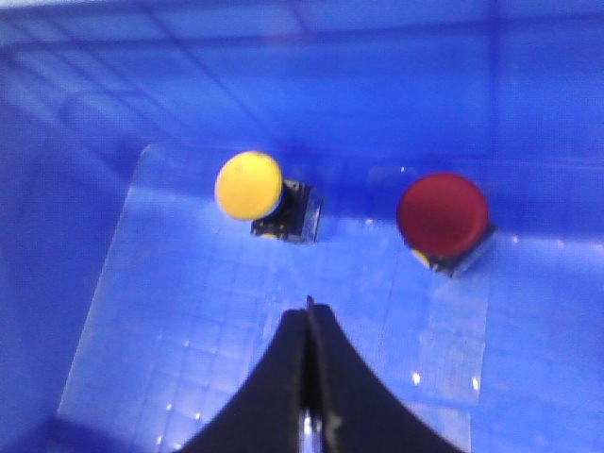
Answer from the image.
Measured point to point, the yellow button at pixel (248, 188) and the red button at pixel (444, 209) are 0.100 m apart.
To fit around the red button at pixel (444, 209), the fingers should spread 0.038 m.
